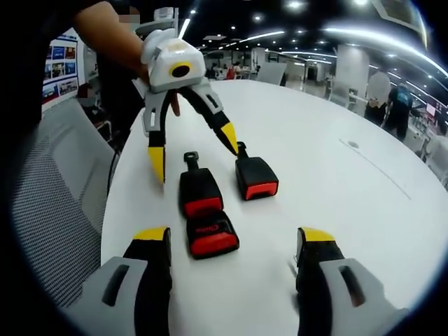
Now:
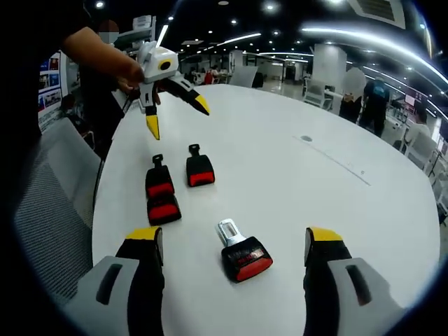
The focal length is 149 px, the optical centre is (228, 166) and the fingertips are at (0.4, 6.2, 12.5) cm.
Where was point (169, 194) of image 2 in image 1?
[217, 213]
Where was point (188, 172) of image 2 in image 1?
[241, 181]
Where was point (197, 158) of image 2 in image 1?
[249, 162]
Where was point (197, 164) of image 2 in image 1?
[253, 170]
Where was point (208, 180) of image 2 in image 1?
[268, 192]
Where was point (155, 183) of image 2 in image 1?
[194, 196]
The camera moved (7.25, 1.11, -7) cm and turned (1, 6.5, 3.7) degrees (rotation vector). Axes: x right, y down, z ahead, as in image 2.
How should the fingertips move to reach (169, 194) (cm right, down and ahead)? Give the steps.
Same point in image 1: (217, 213)
Lens distortion: too large to triangulate
Depth ≈ 23.4 cm
Right of the camera ≈ -10.1 cm
Down from the camera ≈ 4.7 cm
From the fingertips = (right, down, depth) - fingertips = (-10.1, 4.7, 23.4) - (0.4, 6.2, 12.5) = (-10.5, -1.5, 10.9) cm
Would closing now pinch that exact spot? no
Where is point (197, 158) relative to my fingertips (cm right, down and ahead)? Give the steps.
Same point in image 1: (249, 162)
Lens distortion: small
Without the rotation = (249, 162) rotated by (-1, -6.5, -3.7) degrees = (232, 164)
Parallax in x = 232 - 197 = 35 px
Pixels from centre = 232 - 228 = 4 px
Depth = (focal length · move right - pixels from centre · move ahead) / parallax = (149 · 7.25 - 4 · (-7)) / 35 = (1080.25 - (-28)) / 35 = 1108.25 / 35 = 31.7 cm
Right of the camera ≈ -6.8 cm
Down from the camera ≈ -1.7 cm
From the fingertips = (right, down, depth) - fingertips = (-6.8, -1.7, 31.7) - (0.4, 6.2, 12.5) = (-7.2, -7.9, 19.2) cm
Would closing now pinch that exact spot? no
